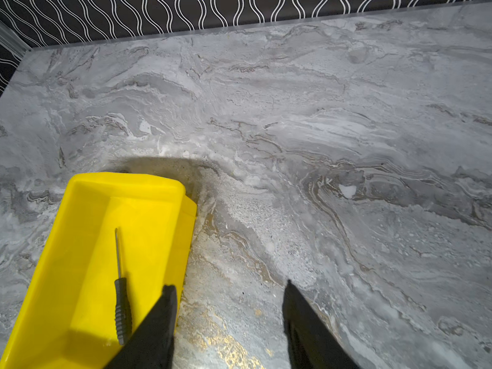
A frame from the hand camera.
**Determine if the end effector, advanced 80 millimeters along its pointing direction, would still be short of the screwdriver.**
Yes

**Is the fingertip distance to the yellow bin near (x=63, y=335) shorter than 180 millimeters?**
No

**What lateral offset separates the screwdriver from the gripper's fingertips?**
Left 151 millimeters

**Given the wrist camera frame, should the end effector be moved up or down to point directly at the screwdriver?**
Down

